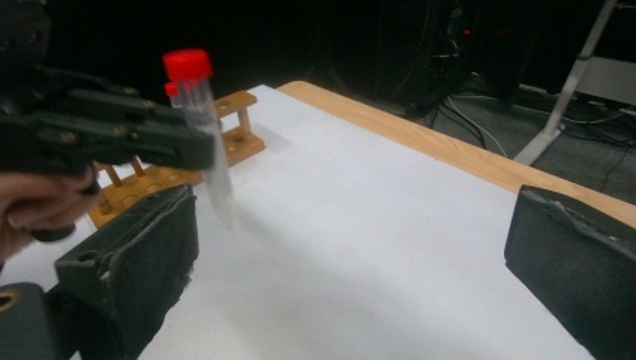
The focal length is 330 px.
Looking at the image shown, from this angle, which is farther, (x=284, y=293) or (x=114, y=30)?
(x=114, y=30)

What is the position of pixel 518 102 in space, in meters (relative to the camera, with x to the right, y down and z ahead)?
(1.137, -0.434, 1.834)

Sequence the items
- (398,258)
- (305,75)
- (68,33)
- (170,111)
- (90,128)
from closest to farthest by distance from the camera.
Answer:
(90,128), (170,111), (398,258), (68,33), (305,75)

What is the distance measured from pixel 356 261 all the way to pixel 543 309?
0.17 metres

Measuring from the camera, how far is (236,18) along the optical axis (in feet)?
4.32

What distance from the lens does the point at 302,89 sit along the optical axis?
0.70 meters

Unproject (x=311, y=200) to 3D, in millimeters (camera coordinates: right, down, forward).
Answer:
(-8, 26, 407)

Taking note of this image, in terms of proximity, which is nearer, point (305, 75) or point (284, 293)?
point (284, 293)

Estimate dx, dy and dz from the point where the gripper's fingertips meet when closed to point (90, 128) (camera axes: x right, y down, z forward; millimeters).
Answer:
(-122, -32, 49)

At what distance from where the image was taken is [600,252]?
0.212ft

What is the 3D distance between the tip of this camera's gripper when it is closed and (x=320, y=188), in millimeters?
312

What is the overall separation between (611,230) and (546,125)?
5.808 ft

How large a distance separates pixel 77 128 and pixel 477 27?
217.3cm

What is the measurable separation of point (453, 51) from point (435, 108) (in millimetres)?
321

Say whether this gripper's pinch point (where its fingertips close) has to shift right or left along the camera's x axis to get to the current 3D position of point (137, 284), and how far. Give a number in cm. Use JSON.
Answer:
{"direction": "left", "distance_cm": 4.5}

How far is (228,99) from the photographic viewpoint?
44.7 cm

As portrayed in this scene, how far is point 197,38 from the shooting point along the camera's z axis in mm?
1226

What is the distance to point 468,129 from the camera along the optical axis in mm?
1662

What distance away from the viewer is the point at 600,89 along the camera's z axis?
134.8 centimetres

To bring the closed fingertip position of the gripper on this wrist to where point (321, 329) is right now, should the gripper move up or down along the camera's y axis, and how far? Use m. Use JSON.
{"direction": "down", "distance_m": 0.124}

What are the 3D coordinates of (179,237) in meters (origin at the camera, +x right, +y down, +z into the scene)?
(-0.035, 0.015, 0.081)

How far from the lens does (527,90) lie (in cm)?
194.3

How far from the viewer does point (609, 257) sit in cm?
6.3

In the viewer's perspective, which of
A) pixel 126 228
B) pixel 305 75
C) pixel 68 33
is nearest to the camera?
pixel 126 228

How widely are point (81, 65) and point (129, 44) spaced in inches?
6.30

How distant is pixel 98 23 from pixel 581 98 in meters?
2.22

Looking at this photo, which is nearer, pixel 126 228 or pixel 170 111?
pixel 126 228
